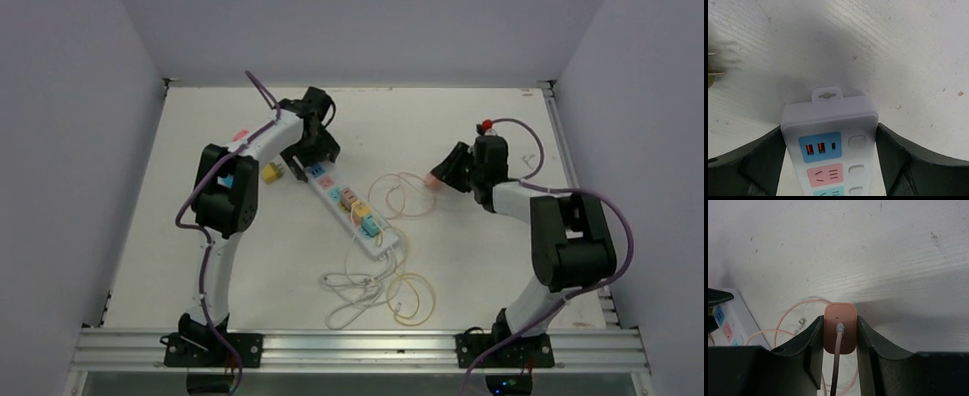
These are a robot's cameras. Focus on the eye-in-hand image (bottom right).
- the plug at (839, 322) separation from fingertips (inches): 0.5
